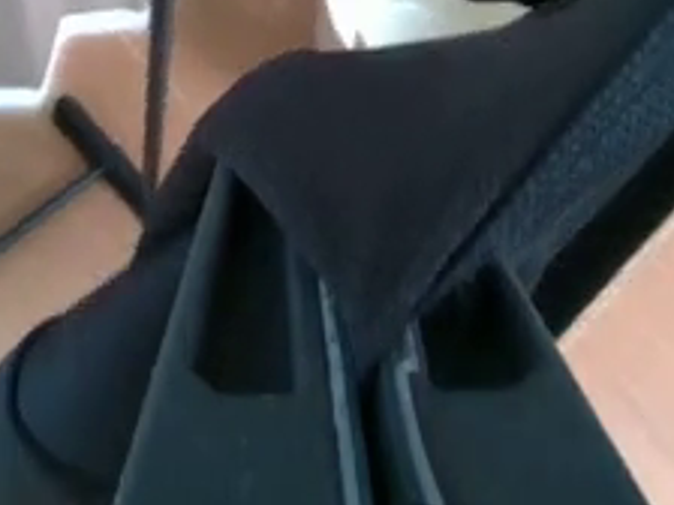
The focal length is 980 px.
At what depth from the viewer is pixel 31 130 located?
137.3 cm

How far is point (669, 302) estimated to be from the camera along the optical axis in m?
1.458

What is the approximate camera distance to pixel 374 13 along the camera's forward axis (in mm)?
1532

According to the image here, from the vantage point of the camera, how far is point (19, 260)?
1305 mm

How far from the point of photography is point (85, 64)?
4.668ft

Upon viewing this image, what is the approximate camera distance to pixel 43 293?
129.6 centimetres
